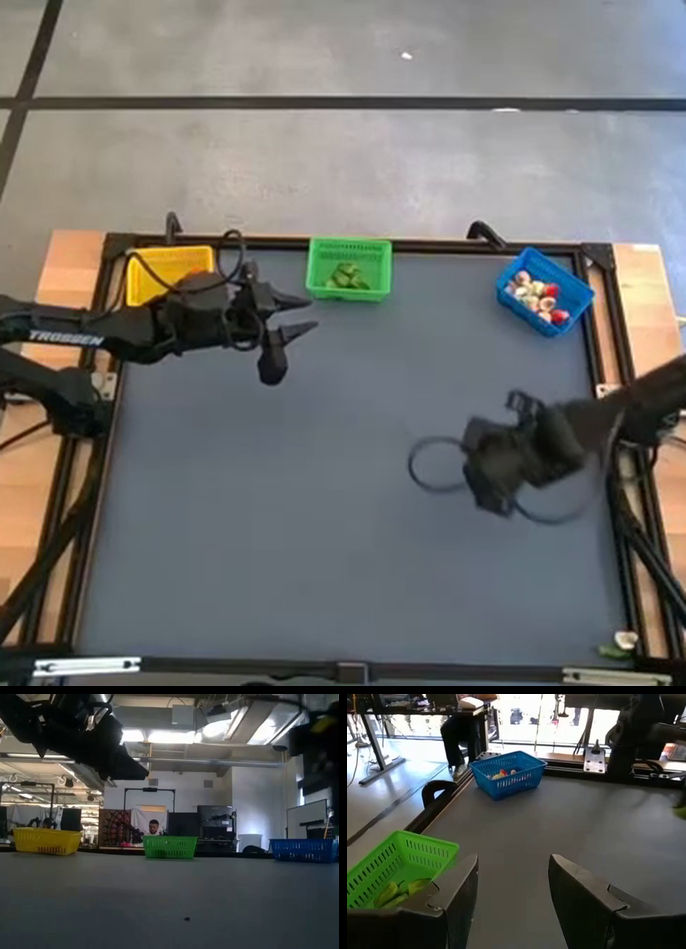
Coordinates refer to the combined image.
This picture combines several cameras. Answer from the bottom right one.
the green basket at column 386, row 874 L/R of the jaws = left
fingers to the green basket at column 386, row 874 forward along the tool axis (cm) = 19
